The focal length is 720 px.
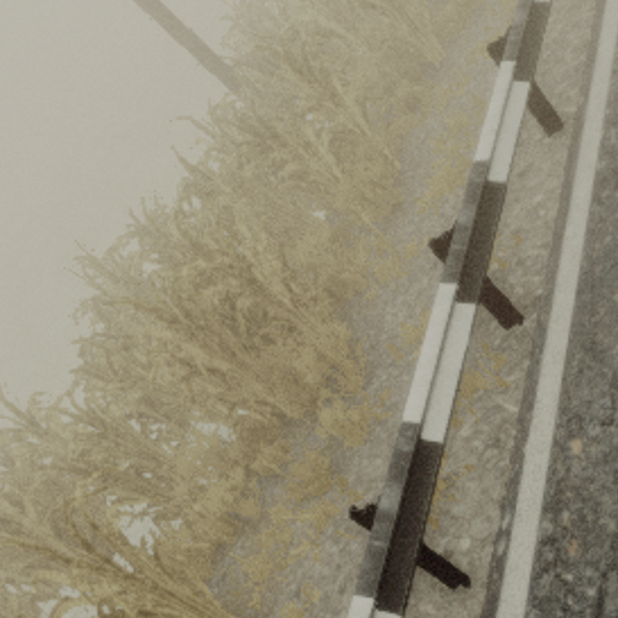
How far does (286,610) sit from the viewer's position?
488 cm

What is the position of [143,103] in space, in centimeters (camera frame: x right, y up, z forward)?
(-699, 830, 3203)

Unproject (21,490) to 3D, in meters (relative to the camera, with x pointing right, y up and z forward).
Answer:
(-3.14, -1.99, 7.57)

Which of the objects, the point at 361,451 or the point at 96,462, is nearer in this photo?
the point at 361,451

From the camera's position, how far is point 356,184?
769cm

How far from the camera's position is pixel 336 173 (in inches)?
300

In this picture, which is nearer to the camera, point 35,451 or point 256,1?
point 35,451

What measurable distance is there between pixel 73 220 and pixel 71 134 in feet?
93.7

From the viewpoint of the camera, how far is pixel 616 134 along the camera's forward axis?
543 centimetres

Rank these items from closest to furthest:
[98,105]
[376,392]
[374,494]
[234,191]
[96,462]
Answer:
[374,494]
[376,392]
[96,462]
[234,191]
[98,105]

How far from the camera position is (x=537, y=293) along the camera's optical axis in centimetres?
510

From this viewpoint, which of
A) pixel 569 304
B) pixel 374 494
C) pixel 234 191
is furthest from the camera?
pixel 234 191

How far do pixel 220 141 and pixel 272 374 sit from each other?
4.96m

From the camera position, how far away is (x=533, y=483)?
12.8 ft

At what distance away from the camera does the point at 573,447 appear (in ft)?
12.7

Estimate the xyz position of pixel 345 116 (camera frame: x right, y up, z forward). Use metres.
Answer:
(0.35, 1.87, 7.80)

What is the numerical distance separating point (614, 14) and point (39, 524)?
7.05 metres

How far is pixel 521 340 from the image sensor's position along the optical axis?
4921 millimetres

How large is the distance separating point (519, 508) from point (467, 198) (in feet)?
6.26

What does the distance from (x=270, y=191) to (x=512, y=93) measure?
152 inches

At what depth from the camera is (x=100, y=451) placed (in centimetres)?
711

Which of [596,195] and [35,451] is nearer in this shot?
[596,195]
